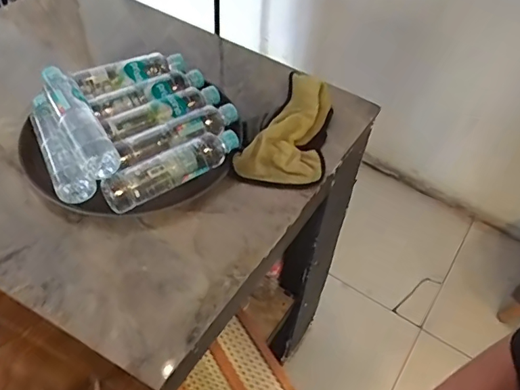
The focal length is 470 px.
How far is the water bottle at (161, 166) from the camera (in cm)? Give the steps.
Opposite edges: (105, 200), (236, 135)
Actual size ≈ 22.1 cm
Apparent size = √((236 - 105)² + (200 - 135)²) = 146 px
Depth = focal length × actual size / apparent size = 470 × 22.1 / 146 = 71.1 cm
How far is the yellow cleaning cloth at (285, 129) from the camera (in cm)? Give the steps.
Opposite edges: (292, 71), (292, 187)
Actual size ≈ 19.8 cm
Apparent size = 187 - 71 = 116 px
Depth = focal length × actual size / apparent size = 470 × 19.8 / 116 = 80.2 cm
